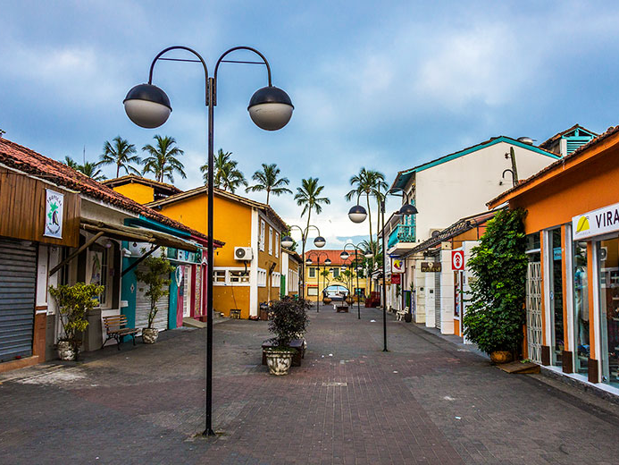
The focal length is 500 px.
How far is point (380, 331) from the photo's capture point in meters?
20.1

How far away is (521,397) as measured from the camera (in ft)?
25.6

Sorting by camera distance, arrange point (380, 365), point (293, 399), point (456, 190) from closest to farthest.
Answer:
point (293, 399), point (380, 365), point (456, 190)

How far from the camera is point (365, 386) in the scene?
8.69 meters

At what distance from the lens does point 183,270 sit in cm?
1990

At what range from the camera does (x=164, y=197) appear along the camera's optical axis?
2959 centimetres

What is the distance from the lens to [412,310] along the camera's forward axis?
86.5 feet

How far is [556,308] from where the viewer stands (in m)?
9.53

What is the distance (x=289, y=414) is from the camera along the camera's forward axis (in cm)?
669

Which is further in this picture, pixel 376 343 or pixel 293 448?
pixel 376 343

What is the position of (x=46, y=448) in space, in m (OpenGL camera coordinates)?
(-2.67, -2.19, -5.12)

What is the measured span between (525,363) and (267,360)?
5314 millimetres

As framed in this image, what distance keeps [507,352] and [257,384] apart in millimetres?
5658

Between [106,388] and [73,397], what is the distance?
29.7 inches

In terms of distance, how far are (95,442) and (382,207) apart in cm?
1107

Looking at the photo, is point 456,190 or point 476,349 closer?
point 476,349

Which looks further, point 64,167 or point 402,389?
point 64,167

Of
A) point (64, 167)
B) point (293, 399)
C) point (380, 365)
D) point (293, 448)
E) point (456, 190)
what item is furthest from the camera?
point (456, 190)

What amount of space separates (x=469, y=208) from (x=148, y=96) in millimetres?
23109

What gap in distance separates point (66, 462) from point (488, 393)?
20.4 ft

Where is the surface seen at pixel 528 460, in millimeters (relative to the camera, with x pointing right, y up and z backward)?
(2158, -2251, -4916)

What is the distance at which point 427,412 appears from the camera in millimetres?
6853

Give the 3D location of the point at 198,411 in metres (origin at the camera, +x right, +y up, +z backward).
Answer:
(-1.49, -2.41, -6.76)
